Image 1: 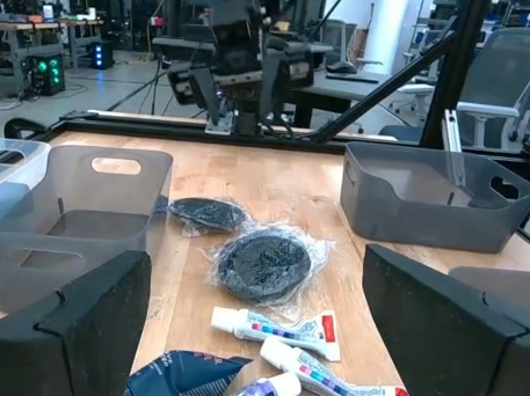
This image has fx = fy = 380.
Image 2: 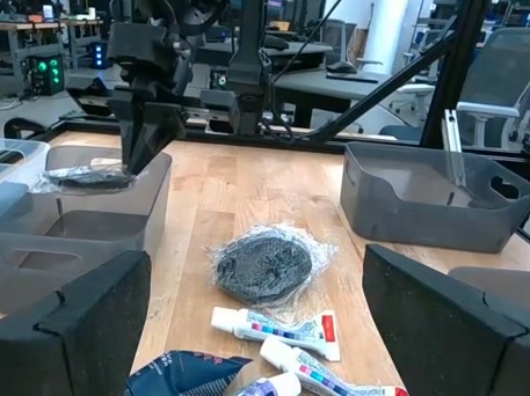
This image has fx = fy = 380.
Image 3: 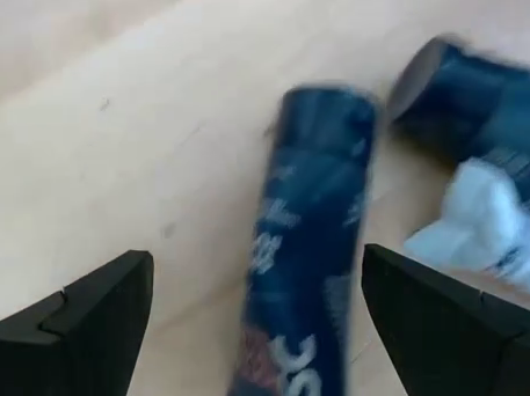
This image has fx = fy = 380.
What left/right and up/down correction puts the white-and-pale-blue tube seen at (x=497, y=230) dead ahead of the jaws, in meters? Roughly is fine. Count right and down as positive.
0.08, 0.00
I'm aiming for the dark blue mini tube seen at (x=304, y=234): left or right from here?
right
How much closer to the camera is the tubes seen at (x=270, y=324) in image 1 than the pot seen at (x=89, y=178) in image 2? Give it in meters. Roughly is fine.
0.06
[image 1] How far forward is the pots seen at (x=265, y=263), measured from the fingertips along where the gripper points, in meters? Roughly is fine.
0.23
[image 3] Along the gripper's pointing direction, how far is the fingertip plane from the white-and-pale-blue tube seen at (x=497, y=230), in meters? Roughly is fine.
0.01
